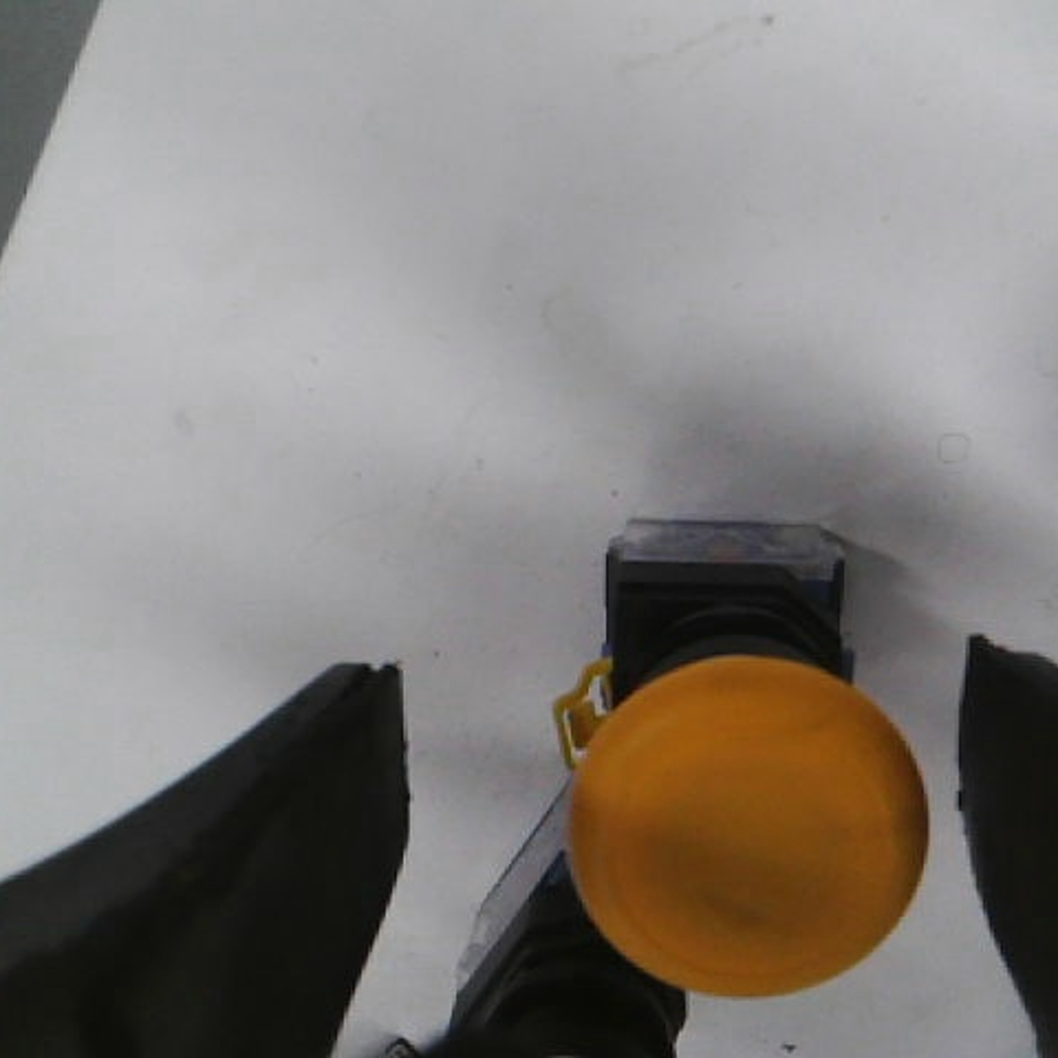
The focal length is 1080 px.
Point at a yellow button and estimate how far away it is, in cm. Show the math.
Position in the image: (750, 814)
Edges: (571, 826), (926, 826)
Apparent size = 926 - 571 = 355 px
True size ≈ 3.8 cm
Distance = focal length · true size / apparent size = 1080 · 3.8 / 355 = 11.6 cm
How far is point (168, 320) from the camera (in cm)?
17.6
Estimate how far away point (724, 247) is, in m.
0.174
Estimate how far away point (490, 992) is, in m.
0.154
